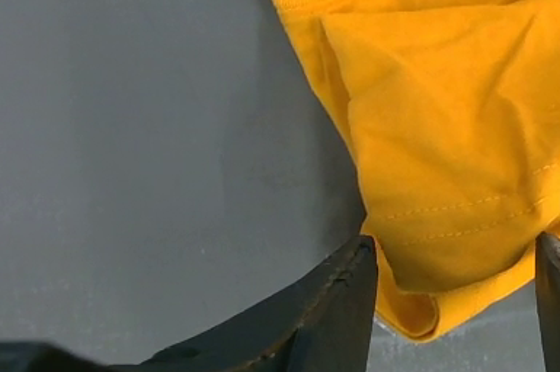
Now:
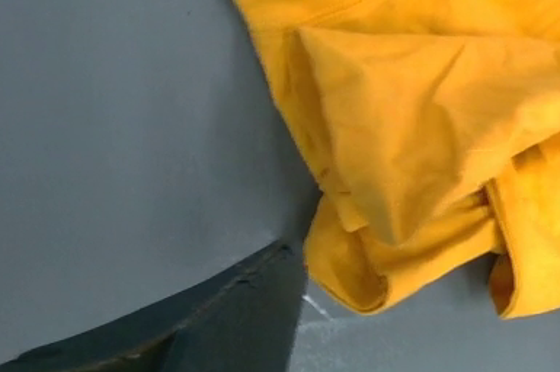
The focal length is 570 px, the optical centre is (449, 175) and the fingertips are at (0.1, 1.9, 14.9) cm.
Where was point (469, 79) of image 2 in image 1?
[541, 58]
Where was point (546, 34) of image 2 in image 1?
out of view
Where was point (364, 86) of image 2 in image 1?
[401, 84]
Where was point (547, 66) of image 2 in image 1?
out of view
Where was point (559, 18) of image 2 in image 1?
out of view
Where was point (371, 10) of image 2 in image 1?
out of view
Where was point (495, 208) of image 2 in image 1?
out of view
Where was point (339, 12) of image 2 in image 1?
out of view
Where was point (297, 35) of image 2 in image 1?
[320, 22]
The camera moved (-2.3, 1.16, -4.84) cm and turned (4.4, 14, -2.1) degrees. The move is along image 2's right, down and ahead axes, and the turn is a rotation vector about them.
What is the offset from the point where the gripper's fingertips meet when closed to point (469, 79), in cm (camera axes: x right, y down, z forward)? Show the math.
Same point in image 1: (541, 58)
Lens distortion: small
Without the rotation = (541, 58) rotated by (-4.4, -14, 2.1) degrees = (404, 105)
Shift in x = 404 - 469 = -65 px
Pixels from centre = 404 - 449 = -45 px
Depth = (focal length * move right - pixels from centre * move ahead) / shift = (570 * (-2.3) - (-45) * (-4.84)) / (-65) = (-1311 - 217.8) / (-65) = -1528.8 / (-65) = 23.5 cm
Right of the camera = (x - centre x) * depth / focal length = (469 - 449) * 23.5 / 570 = 0.8 cm
Down from the camera = (y - centre y) * depth / focal length = (79 - 175) * 23.5 / 570 = -4.0 cm
Offset = (right, down, depth) - fingertips = (0.8, -4.0, 23.5) - (0.1, 1.9, 14.9) = (0.7, -5.9, 8.6) cm
Would closing now pinch that exact spot? no
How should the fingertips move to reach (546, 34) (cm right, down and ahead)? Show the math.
Same point in image 1: out of view, so can't triangulate
Estimated depth ~ 32.2 cm
Right of the camera = (x - centre x) * depth / focal length = (546 - 449) * 32.2 / 570 = 5.5 cm
Down from the camera = (y - centre y) * depth / focal length = (34 - 175) * 32.2 / 570 = -8.0 cm
Offset = (right, down, depth) - fingertips = (5.5, -8.0, 32.2) - (0.1, 1.9, 14.9) = (5.4, -9.9, 17.3) cm
Would closing now pinch that exact spot? no
